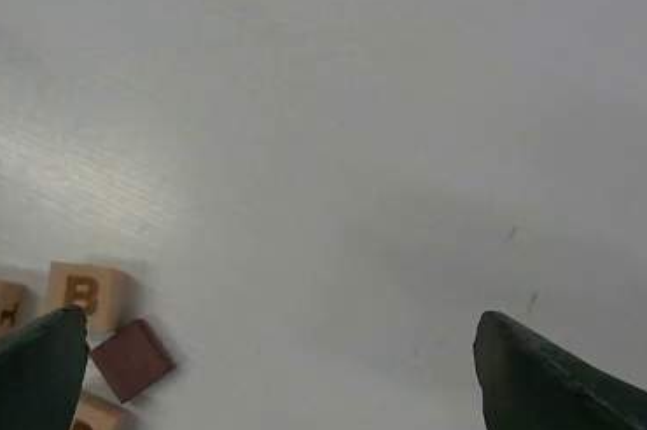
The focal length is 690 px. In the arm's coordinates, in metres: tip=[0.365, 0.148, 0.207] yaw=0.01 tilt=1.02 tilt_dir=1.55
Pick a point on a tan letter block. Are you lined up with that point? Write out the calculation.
Tan letter block: at (83, 292)
Spot straight below the gripper: (279, 331)
Error right in the image ≈ -0.090 m
Error up in the image ≈ 0.017 m
Image right, in the arm's axes = (cos(yaw), sin(yaw)) = (cos(0.01), sin(0.01)) = (1.000, 0.010)
Image up, in the arm's axes = (-sin(yaw), cos(yaw)) = (-0.010, 1.000)
Move = error right × image right + error up × image up = -0.090 × (1.000, 0.010) + 0.017 × (-0.010, 1.000) = (-0.090, 0.016) m
Target = tip + move = (0.365, 0.148) + (-0.090, 0.016) = (0.275, 0.164) m
Distance to move = √((-0.090)² + 0.016²) = 0.091 m
Lined up (within 0.02 m)? 0.091 ≥ 0.02, so no
